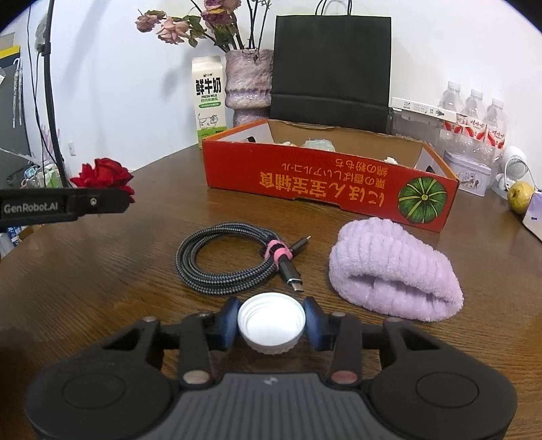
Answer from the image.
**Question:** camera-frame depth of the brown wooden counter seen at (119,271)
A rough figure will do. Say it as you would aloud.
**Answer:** Two hundred five millimetres.

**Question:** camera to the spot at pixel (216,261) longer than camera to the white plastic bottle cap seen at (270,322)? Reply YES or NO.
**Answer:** YES.

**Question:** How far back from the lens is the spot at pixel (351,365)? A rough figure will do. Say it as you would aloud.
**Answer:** Sixty-two millimetres.

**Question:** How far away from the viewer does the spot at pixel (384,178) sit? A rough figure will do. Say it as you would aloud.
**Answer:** Two hundred fifty-two millimetres.

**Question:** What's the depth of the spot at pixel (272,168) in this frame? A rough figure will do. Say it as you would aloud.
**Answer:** Two hundred ninety-nine millimetres.

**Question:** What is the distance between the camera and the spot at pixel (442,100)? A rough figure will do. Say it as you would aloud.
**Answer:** Four hundred fourteen millimetres.

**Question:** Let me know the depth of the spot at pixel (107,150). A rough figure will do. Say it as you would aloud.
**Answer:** Nine hundred sixty-six millimetres.

